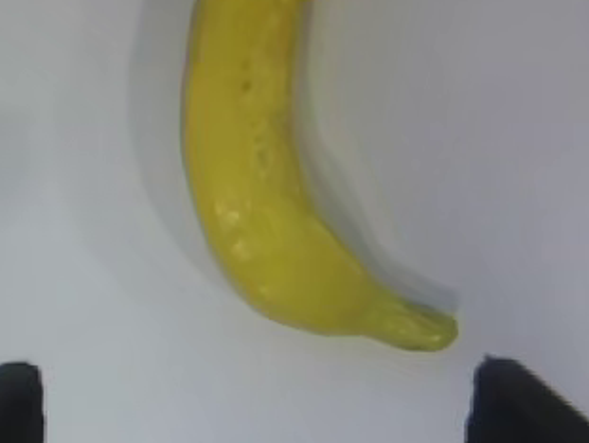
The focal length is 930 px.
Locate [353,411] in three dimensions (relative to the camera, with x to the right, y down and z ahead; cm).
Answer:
(1.9, 6.3, 31.6)

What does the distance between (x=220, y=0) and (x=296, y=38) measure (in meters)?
0.044

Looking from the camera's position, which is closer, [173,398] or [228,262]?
[228,262]

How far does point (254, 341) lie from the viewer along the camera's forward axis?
0.313 meters

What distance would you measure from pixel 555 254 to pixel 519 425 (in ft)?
0.717

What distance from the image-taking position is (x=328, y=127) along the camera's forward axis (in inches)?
12.03

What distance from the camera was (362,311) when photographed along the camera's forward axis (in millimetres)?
285

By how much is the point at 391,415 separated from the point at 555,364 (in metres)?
0.056

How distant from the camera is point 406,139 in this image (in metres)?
0.306

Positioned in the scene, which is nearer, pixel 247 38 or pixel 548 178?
pixel 247 38

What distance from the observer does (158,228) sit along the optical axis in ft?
1.009

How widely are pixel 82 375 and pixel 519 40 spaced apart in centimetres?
18.1

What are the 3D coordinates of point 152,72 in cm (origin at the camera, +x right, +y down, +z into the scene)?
(-4.7, -4.9, 30.2)

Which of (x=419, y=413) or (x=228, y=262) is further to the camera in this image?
(x=419, y=413)

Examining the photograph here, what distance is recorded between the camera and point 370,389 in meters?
0.315

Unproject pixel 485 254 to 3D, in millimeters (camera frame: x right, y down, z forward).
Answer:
(62, 11, 311)

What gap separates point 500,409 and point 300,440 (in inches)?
8.56

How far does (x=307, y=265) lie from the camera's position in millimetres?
275

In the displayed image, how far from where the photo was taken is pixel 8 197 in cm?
30.5

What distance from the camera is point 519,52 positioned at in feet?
0.998

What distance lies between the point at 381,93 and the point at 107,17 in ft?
0.306
